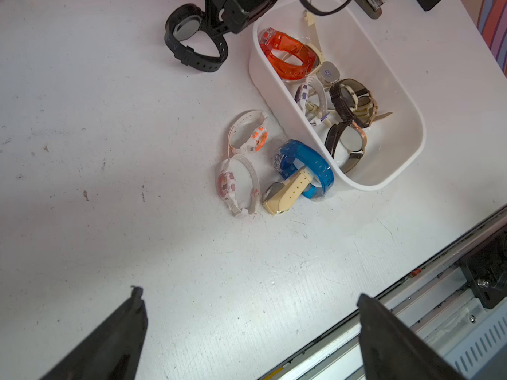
Query: I need to center on the blue watch @ column 295, row 151. Shift left or right?
Result: right
Query: Moving forward 0.5 meters along where it's aimed, does the hand stay short of the black watch @ column 186, row 20? Reply YES or NO.
Result: NO
Query: Could you tell me the side and height adjustment to line the gripper up with the black watch @ column 186, row 20, in metres? Use signs: + is left and up.
Result: [0.07, 0.11]
Query: left/right distance from the fingertips to the white storage box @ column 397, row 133
Answer in metres. Count left as positive.
Result: -0.22
Query: Does the TCP fall short of the blue watch @ column 295, row 151 after 0.5 meters along its heading? Reply YES or NO.
Result: NO
